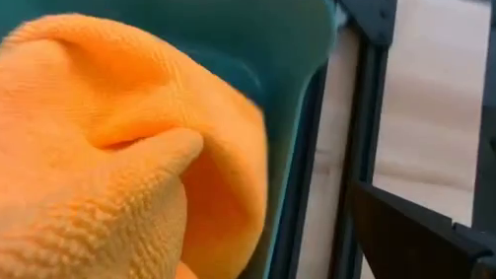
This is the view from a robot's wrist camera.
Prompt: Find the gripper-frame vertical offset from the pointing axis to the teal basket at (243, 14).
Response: Up by 0.061 m.

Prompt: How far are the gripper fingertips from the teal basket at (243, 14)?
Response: 0.167 m.

